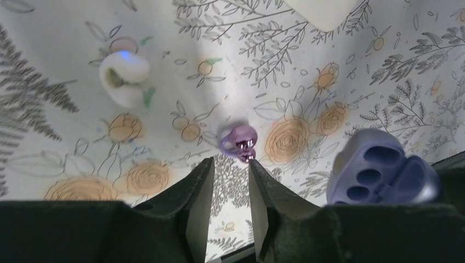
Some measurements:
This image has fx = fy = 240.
The white earbud is the target; the vertical direction the lavender charging case at (376, 176) needs to travel in the image is up.
In image terms, to be aligned with the gripper, the lavender charging case at (376, 176) must travel to the left.
Sideways direction for the white earbud to reach alignment with the gripper, in image terms: right.
